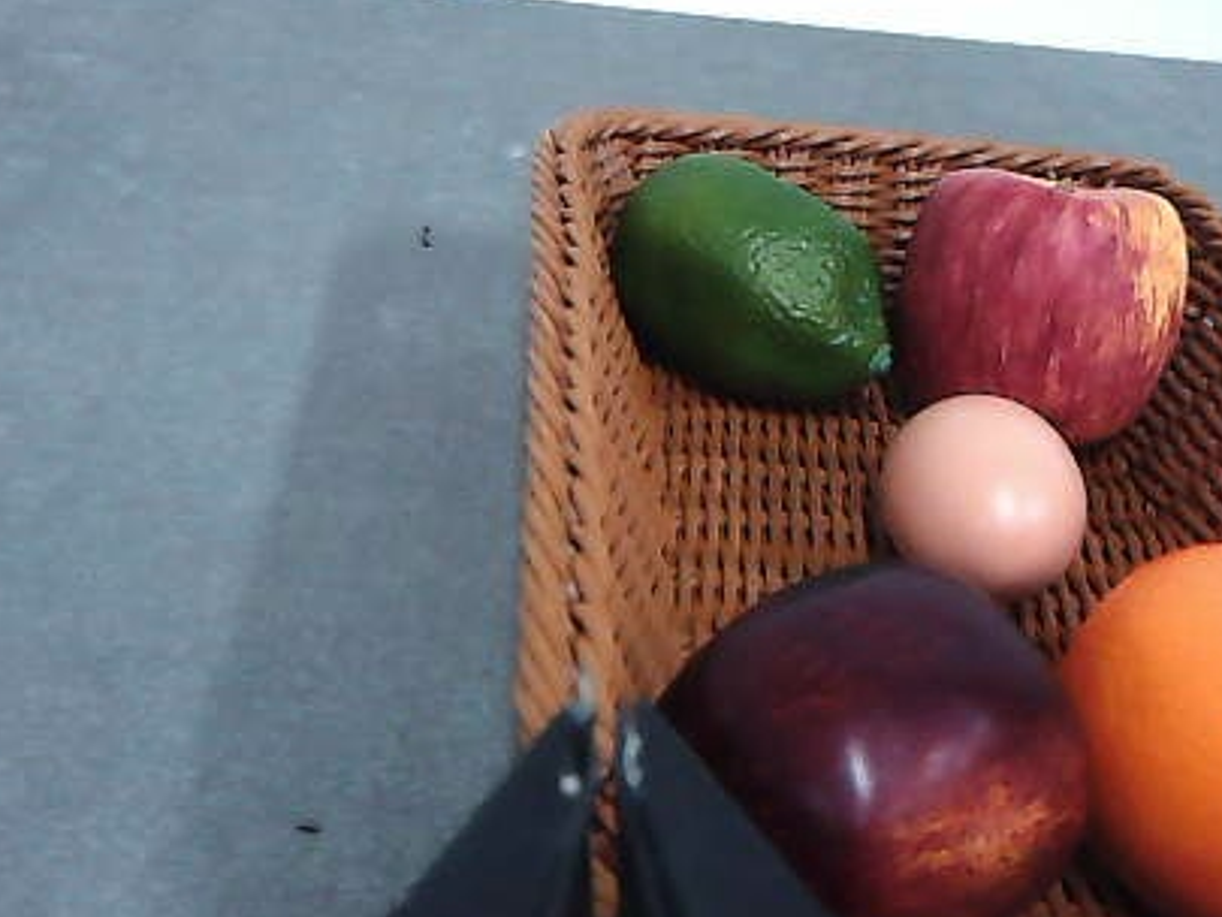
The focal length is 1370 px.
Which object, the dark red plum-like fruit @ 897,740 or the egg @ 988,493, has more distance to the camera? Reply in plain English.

Comparing how far the dark red plum-like fruit @ 897,740 and the egg @ 988,493 are from the camera, the farther is the egg.

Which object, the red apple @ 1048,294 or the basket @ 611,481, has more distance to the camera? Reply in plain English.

Comparing how far the red apple @ 1048,294 and the basket @ 611,481 are from the camera, the farther is the red apple.

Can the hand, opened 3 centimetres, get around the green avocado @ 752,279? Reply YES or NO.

NO

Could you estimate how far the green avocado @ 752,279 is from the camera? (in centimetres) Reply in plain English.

Measured from the camera, the green avocado @ 752,279 is 34.7 centimetres away.

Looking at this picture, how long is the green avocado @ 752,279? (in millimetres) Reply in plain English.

Measured along its longest side, the green avocado @ 752,279 is about 82 millimetres.

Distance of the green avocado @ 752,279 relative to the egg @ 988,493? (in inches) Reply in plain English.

A straight line from the egg @ 988,493 to the green avocado @ 752,279 would be 3.5 inches long.

